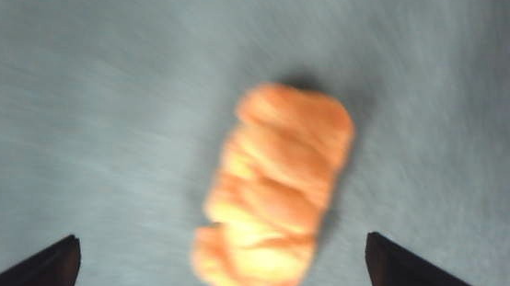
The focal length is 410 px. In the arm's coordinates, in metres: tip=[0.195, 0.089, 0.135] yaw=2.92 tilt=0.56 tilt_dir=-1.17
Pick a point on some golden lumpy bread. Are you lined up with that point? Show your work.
Golden lumpy bread: at (285, 153)
Spot straight below the gripper: (280, 222)
Error right in the picture: about 0.003 m
Error up in the picture: about 0.033 m
Picture right, in the arm's axes = (cos(yaw), sin(yaw)) = (cos(2.92), sin(2.92)) = (-0.976, 0.220)
Picture up, in the arm's axes = (-sin(yaw), cos(yaw)) = (-0.220, -0.976)
Move = error right * picture right + error up * picture up = 0.003 * (-0.976, 0.220) + 0.033 * (-0.220, -0.976) = (-0.010, -0.032) m
New position = tip + move = (0.195, 0.089) + (-0.010, -0.032) = (0.185, 0.057) m
Distance to move = sqrt((-0.010)^2 + (-0.032)^2) = 0.034 m
Lined up (within 0.02 m)? 0.034 >= 0.02, so no
